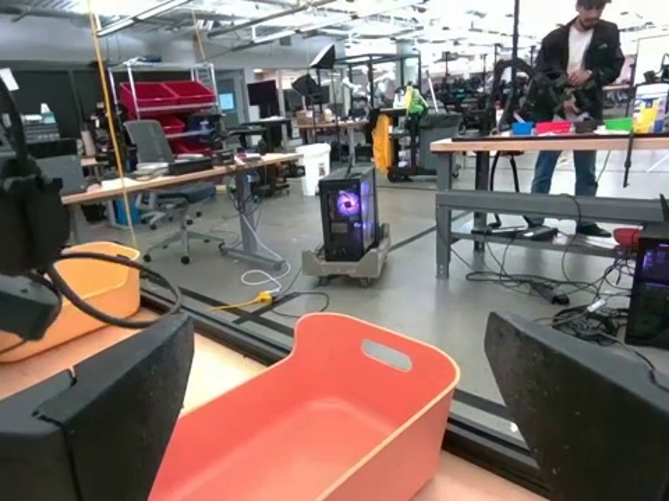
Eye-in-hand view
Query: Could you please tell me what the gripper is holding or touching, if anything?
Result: The gripper doesn't appear to be holding anything, as its jaws are open.
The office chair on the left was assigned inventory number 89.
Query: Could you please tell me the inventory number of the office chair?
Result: The office chair's inventory number is 89.
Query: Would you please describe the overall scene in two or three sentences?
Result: This is a large, brightly lit indoor workspace with desks, equipment and cables spread across a grey floor. Open containers sit on a surface in the foreground, and a computer tower with purple lighting stands on a low base further back. A person in a dark jacket and jeans is standing behind a workbench at the upper right.
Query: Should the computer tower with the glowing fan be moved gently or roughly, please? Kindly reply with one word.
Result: Gently
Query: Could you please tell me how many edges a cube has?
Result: Twelve edges
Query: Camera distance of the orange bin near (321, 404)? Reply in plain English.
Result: Maybe 0.38 metres.
